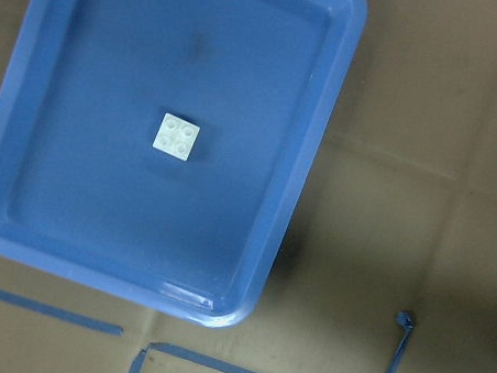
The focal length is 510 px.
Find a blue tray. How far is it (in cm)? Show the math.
Location: (240, 52)
Edge pixels: (12, 58), (312, 160)
Apparent size = √((312 − 12)² + (160 − 58)²) = 317 px
True size ≈ 25.1 cm
Depth = focal length × true size ÷ apparent size = 510 × 25.1 ÷ 317 = 40.4 cm
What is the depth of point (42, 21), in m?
0.396
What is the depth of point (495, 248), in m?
0.493
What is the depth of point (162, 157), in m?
0.449
